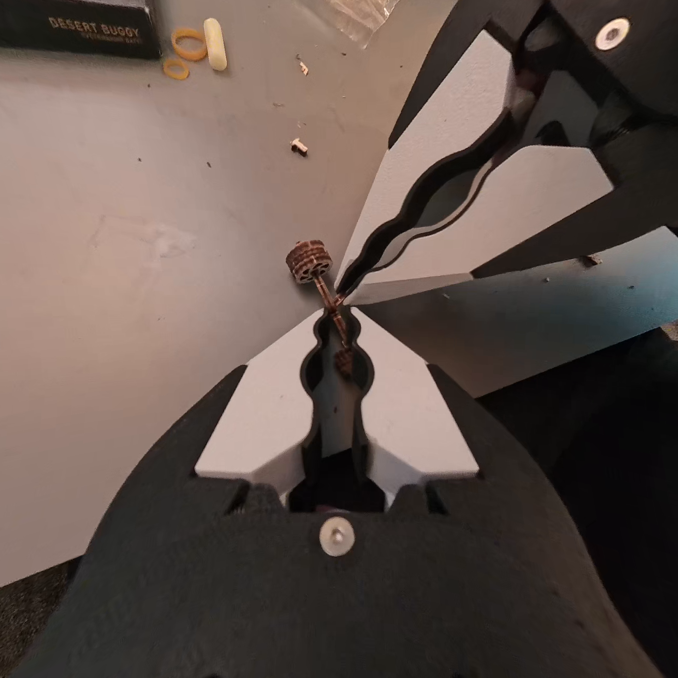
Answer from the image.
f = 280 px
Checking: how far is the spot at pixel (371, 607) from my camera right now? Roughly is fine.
Approximately 4 cm.
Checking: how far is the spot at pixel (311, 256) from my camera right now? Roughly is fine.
Approximately 14 cm.
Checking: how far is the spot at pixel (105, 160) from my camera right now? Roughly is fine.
Approximately 15 cm.
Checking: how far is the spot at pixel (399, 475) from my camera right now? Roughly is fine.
Approximately 7 cm.
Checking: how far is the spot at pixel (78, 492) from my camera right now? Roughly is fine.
Approximately 11 cm.
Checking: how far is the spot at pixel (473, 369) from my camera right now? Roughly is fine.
Approximately 17 cm.
